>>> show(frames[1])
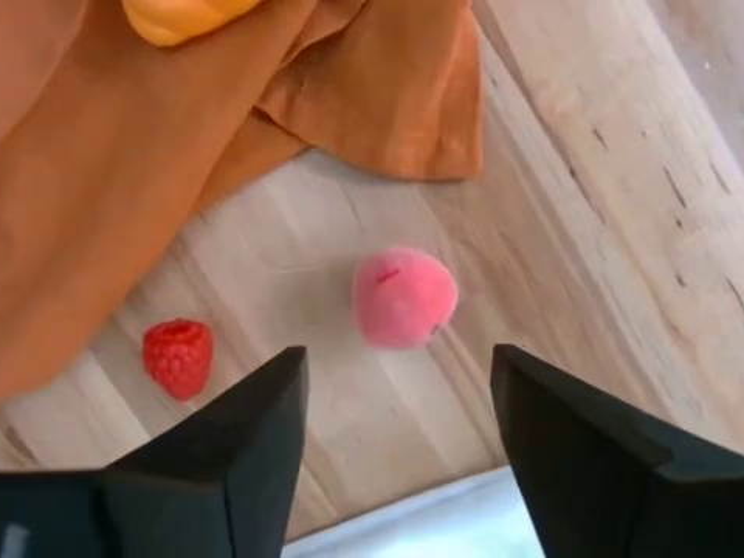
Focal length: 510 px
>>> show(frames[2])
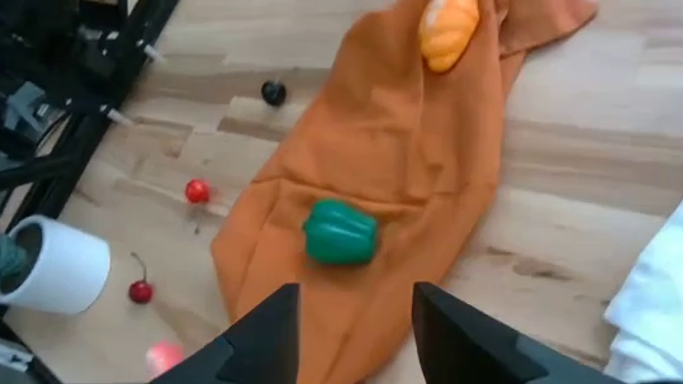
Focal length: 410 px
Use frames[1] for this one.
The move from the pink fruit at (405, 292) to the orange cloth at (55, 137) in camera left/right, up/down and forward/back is 12 cm left, 5 cm up and 2 cm forward.
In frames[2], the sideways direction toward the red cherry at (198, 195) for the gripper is left.
